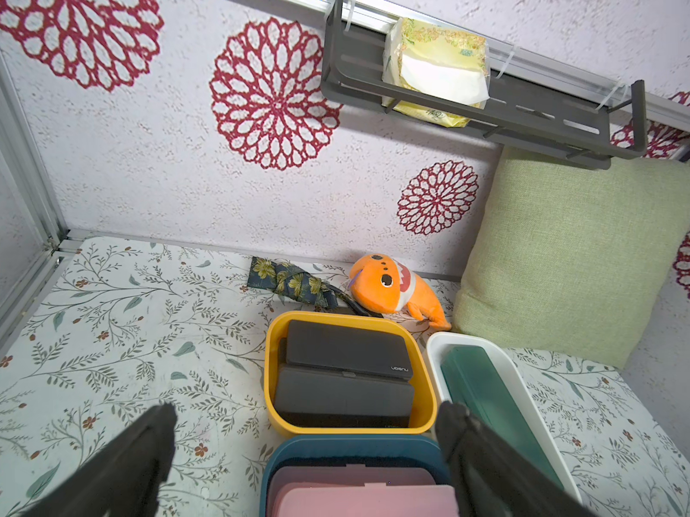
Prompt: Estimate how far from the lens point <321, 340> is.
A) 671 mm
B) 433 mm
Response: B)

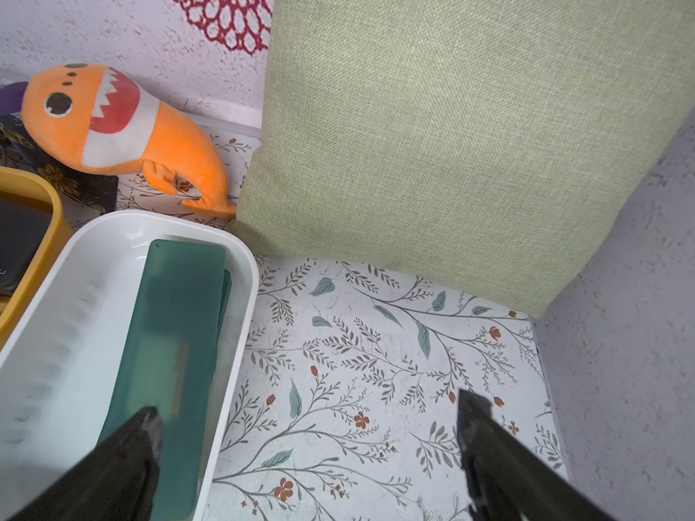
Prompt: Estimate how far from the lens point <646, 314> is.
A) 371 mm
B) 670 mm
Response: A)

